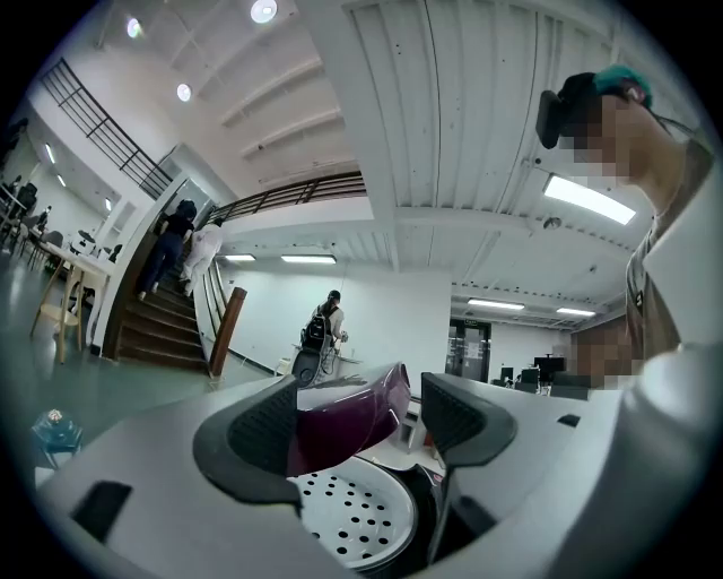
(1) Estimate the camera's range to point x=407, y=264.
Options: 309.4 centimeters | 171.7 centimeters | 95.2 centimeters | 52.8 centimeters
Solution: 309.4 centimeters
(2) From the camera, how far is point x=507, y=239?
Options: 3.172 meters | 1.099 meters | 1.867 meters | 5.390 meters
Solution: 1.867 meters
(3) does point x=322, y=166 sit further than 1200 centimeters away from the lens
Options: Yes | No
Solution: No
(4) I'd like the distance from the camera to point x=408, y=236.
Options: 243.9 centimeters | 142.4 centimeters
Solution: 243.9 centimeters
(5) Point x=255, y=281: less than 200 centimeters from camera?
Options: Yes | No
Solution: No
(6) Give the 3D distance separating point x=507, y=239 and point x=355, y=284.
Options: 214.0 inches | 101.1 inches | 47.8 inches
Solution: 101.1 inches
